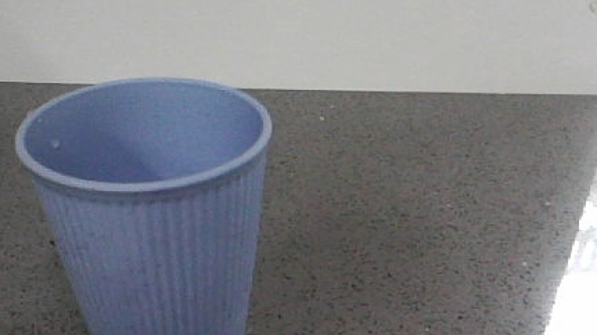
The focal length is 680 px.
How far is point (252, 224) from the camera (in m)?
0.23
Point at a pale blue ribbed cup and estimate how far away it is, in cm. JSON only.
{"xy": [146, 168], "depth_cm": 27.4}
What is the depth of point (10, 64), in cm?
51.8
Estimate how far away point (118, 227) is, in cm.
20.4
